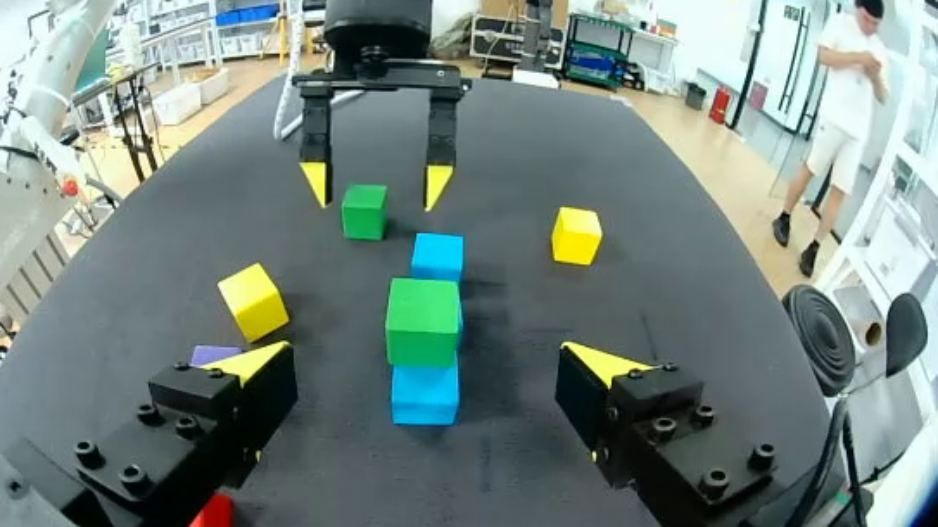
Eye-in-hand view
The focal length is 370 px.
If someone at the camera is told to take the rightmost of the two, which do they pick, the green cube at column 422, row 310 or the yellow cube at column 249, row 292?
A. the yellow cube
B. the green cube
B
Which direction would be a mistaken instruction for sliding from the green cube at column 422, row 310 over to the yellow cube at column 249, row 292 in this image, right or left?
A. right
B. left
A
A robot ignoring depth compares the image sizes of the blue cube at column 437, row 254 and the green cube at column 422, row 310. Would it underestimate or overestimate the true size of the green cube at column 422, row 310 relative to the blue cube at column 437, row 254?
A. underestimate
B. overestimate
B
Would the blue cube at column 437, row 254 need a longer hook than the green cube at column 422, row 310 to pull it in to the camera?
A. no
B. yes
B
